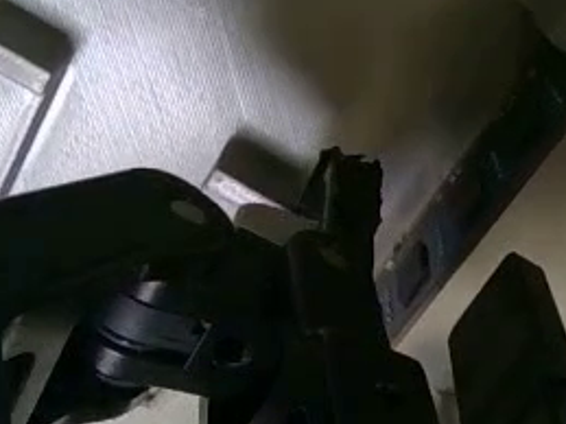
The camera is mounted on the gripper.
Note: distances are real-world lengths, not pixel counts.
direct distance pixel (116, 114)–pixel (335, 9): 1.7 inches.
direct distance pixel (475, 182)–pixel (326, 304): 2.2 inches.
direct distance pixel (228, 401)–pixel (33, 14): 3.2 inches.
pixel (33, 14) distance from viewpoint: 6.0 inches.
depth difference (pixel (475, 182) farther than pixel (326, 304)): 1.8 inches.
pixel (228, 401) distance from viewpoint: 4.2 inches.
pixel (116, 114) camera depth: 6.3 inches.
